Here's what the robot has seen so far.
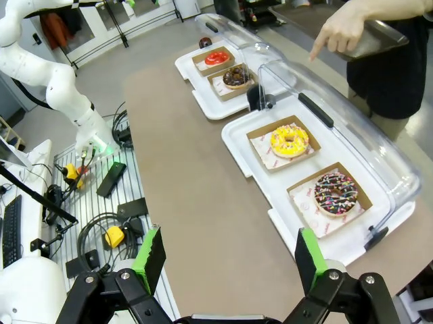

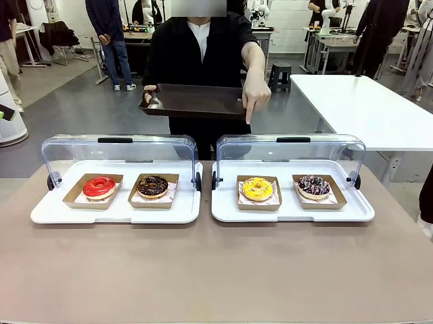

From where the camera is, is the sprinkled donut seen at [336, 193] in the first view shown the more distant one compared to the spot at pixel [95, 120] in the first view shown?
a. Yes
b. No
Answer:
b
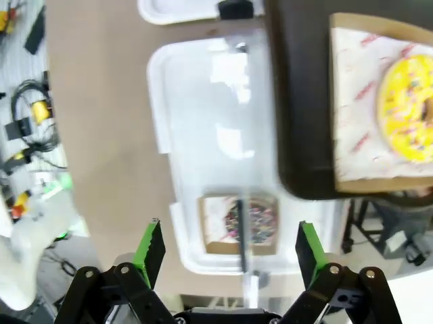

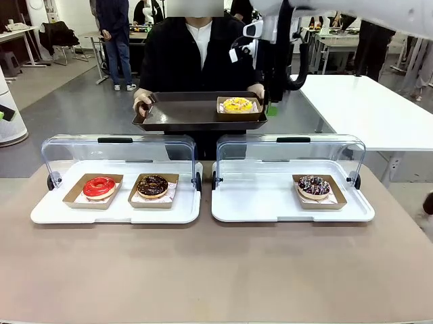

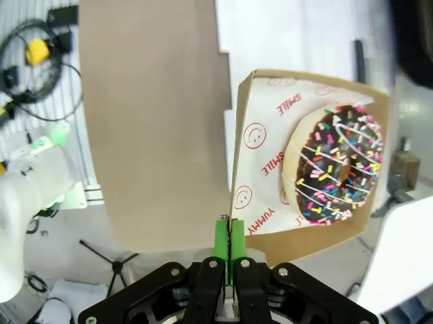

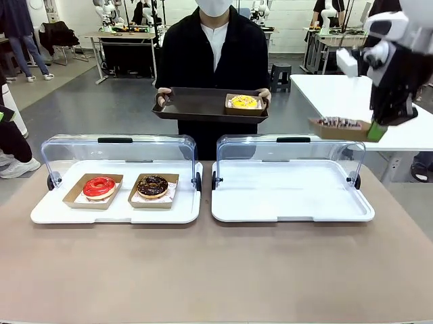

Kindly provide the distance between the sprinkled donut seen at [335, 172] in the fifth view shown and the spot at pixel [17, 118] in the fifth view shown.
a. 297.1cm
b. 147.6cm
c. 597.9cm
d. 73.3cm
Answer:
d
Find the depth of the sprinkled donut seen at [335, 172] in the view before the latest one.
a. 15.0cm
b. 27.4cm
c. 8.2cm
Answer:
a
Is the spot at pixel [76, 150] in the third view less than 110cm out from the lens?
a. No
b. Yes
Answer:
b
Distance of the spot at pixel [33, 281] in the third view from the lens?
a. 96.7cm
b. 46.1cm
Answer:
b
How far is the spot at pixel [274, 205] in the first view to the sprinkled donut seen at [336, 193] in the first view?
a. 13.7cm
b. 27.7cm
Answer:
a
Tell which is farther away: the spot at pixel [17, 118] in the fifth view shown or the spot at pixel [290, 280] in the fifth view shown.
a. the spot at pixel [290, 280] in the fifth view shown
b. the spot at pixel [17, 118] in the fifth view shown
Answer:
b
